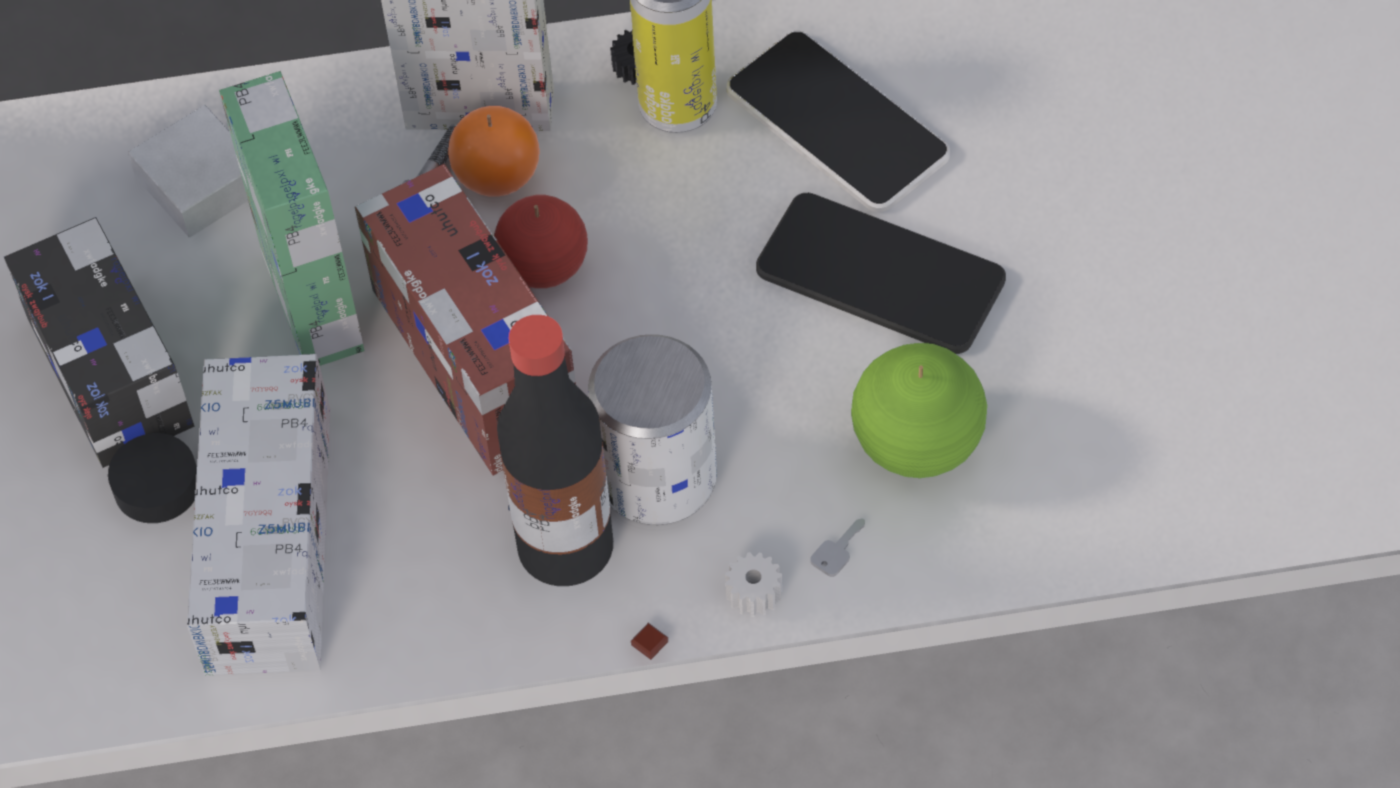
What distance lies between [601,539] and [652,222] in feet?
0.87

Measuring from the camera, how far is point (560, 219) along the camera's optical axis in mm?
1993

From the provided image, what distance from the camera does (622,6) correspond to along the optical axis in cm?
249.0

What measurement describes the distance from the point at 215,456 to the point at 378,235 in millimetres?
173

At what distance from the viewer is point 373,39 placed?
2477mm

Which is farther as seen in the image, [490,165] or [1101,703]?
[1101,703]

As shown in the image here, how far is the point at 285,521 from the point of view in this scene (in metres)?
1.86

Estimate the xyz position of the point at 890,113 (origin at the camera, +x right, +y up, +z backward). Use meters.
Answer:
(0.128, 0.188, -2.087)

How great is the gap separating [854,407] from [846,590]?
11.3cm

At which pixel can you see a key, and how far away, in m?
[835, 551], 1.911 m

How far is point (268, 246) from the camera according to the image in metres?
1.95

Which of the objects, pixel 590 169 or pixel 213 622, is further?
pixel 590 169

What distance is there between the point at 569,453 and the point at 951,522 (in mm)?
271

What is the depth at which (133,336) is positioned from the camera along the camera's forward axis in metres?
1.93

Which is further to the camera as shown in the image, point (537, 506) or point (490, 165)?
point (490, 165)

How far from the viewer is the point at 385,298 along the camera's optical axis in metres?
2.00

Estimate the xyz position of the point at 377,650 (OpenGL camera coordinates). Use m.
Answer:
(-0.196, -0.156, -1.889)

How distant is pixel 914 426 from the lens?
188.3 centimetres

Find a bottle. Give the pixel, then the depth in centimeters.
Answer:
(553,462), 179.0 centimeters
